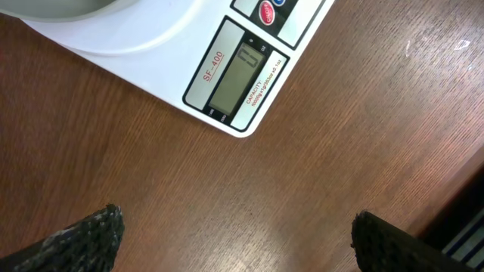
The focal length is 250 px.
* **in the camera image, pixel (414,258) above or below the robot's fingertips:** below
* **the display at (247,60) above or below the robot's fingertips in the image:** above
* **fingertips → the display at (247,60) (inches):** 5
